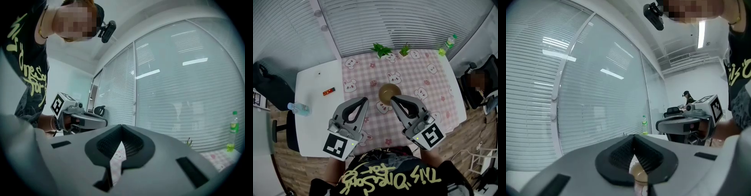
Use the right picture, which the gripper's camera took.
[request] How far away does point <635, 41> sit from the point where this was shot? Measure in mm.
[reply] ~1250 mm
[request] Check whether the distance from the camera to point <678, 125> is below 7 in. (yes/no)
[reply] Yes
